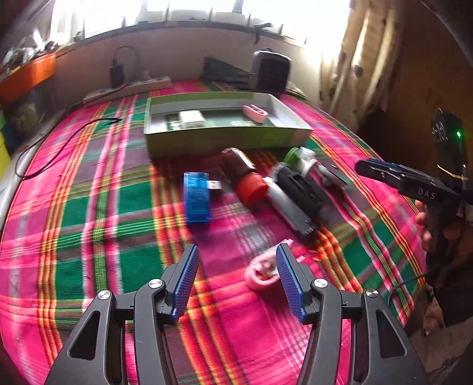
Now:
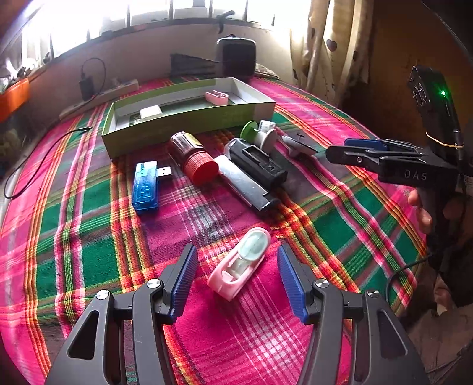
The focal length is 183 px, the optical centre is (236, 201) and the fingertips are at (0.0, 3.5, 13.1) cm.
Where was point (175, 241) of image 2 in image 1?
[228, 257]
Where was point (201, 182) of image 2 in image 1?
[253, 202]
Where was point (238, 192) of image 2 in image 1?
[285, 216]
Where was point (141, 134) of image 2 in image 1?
[188, 141]
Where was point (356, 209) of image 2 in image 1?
[373, 239]
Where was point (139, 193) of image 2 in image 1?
[192, 205]
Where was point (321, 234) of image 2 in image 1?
[347, 260]
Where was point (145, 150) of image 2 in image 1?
[190, 157]
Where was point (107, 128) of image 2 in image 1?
[147, 126]
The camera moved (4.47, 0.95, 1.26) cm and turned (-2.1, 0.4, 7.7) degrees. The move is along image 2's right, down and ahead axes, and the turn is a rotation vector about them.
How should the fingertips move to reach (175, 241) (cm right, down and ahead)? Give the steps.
Match in image 1: (228, 257)
Lens distortion: small
With the camera's turn undone = (228, 257) rotated by (2.1, -0.4, -7.7) degrees = (234, 250)
Shift in x = 234 - 175 = 59 px
Pixels from centre = 234 - 236 = -2 px
Depth = (focal length × move right - pixels from centre × move ahead) / shift = (183 × 4.47 - (-2) × 1.26) / 59 = (818.01 - (-2.52)) / 59 = 820.53 / 59 = 13.9 cm
Right of the camera ≈ -4.9 cm
Down from the camera ≈ 3.3 cm
From the fingertips = (right, down, depth) - fingertips = (-4.9, 3.3, 13.9) - (0.0, 3.5, 13.1) = (-4.9, -0.2, 0.8) cm
If I closed now, would that point be between the fingertips? maybe
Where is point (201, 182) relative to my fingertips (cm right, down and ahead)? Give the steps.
Match in image 1: (253, 202)
Lens distortion: small
With the camera's turn undone = (253, 202) rotated by (2.1, -0.4, -7.7) degrees = (251, 193)
Shift in x = 251 - 201 = 50 px
Pixels from centre = 251 - 236 = 15 px
Depth = (focal length × move right - pixels from centre × move ahead) / shift = (183 × 4.47 - 15 × 1.26) / 50 = (818.01 - 18.9) / 50 = 799.11 / 50 = 16.0 cm
Right of the camera = (x - centre x) × depth / focal length = (201 - 236) × 16.0 / 183 = -3.1 cm
Down from the camera = (y - centre y) × depth / focal length = (182 - 201) × 16.0 / 183 = -1.7 cm
From the fingertips = (right, down, depth) - fingertips = (-3.1, -1.7, 16.0) - (0.0, 3.5, 13.1) = (-3.1, -5.2, 2.9) cm
If I closed now, would that point be between the fingertips? no
